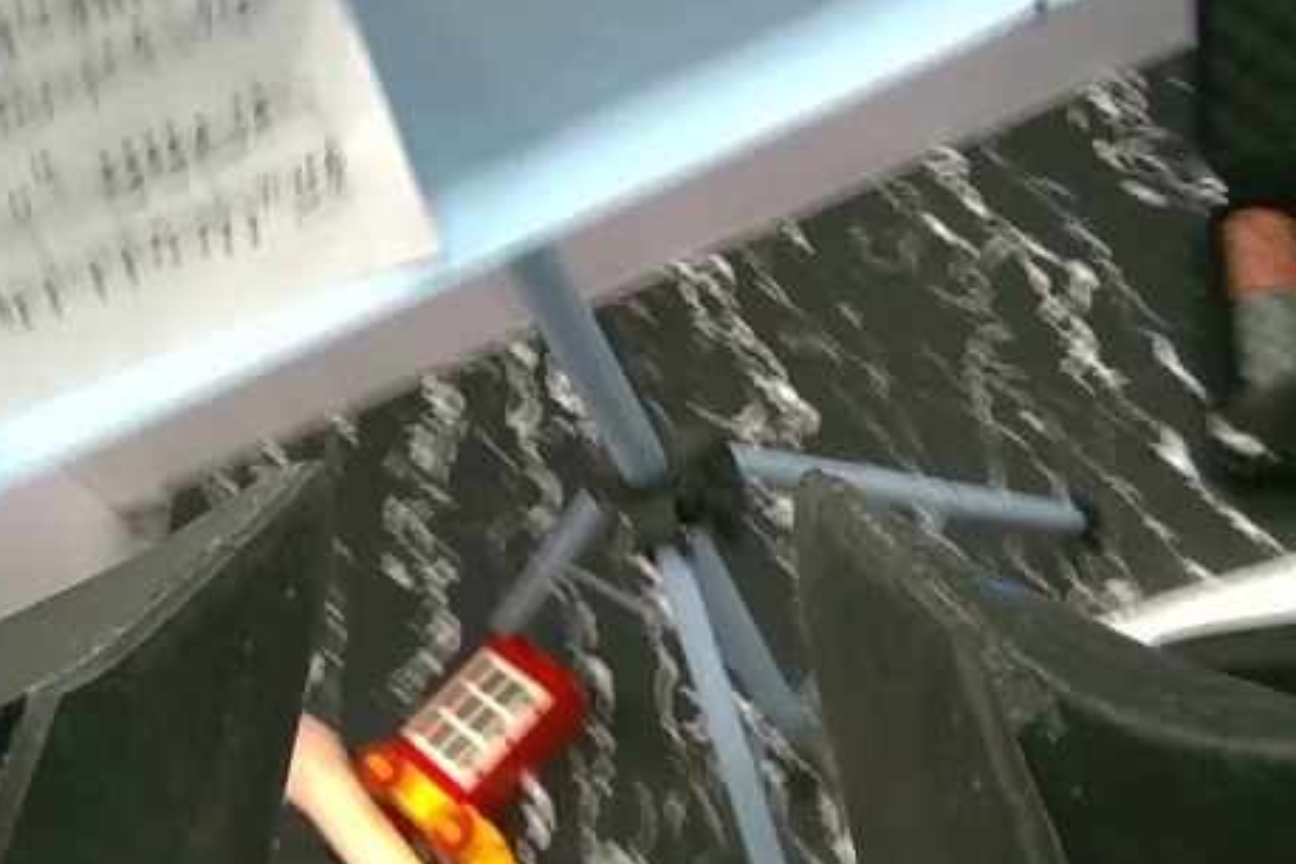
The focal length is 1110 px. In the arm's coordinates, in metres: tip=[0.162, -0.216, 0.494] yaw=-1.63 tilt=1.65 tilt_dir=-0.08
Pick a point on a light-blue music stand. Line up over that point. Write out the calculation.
Light-blue music stand: at (600, 12)
Going straight down, the gripper lands: below the image
Gap right in the image: about 0.003 m
Gap up in the image: about 0.156 m
Image right, in the arm's axes = (cos(yaw), sin(yaw)) = (cos(-1.63), sin(-1.63)) = (-0.059, -0.998)
Image up, in the arm's axes = (-sin(yaw), cos(yaw)) = (0.998, -0.059)
Move = gap right * image right + gap up * image up = 0.003 * (-0.059, -0.998) + 0.156 * (0.998, -0.059) = (0.156, -0.012) m
New position = tip + move = (0.162, -0.216) + (0.156, -0.012) = (0.318, -0.228) m
Length of the move = sqrt(0.156^2 + (-0.012)^2) = 0.156 m
Lined up before moving (within 0.02 m)? 0.156 >= 0.02, so no
